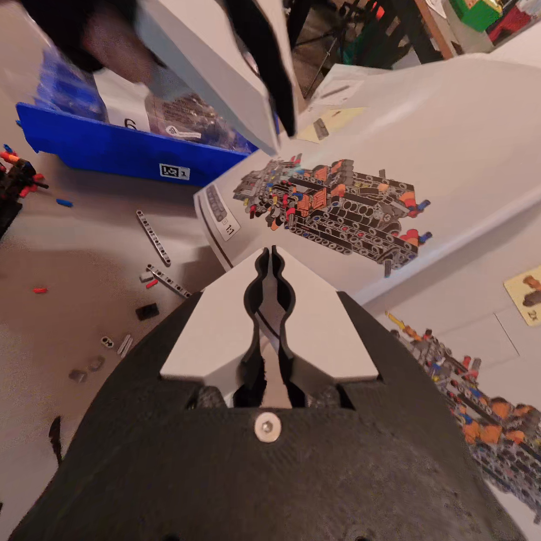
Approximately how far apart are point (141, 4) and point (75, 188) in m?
0.327

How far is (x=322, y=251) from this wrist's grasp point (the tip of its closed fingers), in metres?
0.034

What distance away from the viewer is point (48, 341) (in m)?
0.252

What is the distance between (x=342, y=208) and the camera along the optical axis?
0.465 feet

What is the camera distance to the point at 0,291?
24.8cm

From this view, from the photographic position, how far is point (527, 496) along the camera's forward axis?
14.6 centimetres

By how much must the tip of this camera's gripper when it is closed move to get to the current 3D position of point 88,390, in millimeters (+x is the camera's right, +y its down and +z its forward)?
(-204, 149, 101)

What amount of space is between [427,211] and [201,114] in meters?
0.312

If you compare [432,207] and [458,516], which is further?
[432,207]

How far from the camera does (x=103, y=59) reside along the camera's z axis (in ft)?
0.320

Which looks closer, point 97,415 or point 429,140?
point 97,415

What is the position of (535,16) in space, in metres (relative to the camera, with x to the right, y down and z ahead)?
(2.799, -2.680, 2.395)

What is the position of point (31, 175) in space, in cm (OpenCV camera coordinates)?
(-29.5, -11.8, 28.0)

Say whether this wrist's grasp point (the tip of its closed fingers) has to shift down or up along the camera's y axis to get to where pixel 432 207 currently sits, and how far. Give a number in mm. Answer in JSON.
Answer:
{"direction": "up", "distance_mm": 19}

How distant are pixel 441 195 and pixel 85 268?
1.192 ft

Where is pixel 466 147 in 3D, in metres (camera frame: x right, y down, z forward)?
(0.105, -0.066, 0.122)

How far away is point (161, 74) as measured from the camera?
99mm

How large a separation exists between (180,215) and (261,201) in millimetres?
224

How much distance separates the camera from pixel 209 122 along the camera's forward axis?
0.313 meters

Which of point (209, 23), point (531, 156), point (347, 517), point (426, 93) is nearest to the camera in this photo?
point (347, 517)

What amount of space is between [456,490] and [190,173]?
0.380 metres

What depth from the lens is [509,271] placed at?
136 millimetres

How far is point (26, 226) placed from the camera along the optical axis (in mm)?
271

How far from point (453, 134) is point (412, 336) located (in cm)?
12.3

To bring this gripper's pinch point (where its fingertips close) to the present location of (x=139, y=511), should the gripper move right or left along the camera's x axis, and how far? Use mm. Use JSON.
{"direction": "left", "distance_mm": 23}

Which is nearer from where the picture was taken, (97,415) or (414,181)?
(97,415)

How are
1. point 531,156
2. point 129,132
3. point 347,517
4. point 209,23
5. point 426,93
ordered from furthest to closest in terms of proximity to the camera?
point 129,132 > point 426,93 > point 531,156 > point 209,23 > point 347,517
